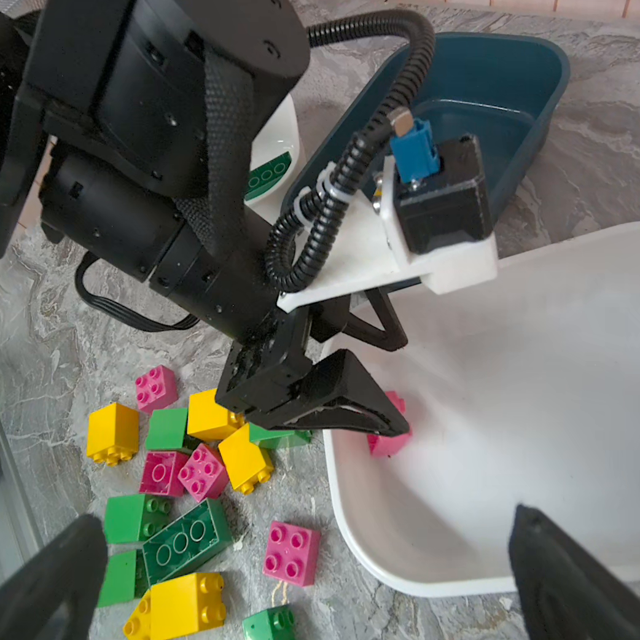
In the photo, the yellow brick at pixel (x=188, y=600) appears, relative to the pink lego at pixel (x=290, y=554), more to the left.
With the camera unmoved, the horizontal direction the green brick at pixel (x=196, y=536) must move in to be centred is right.
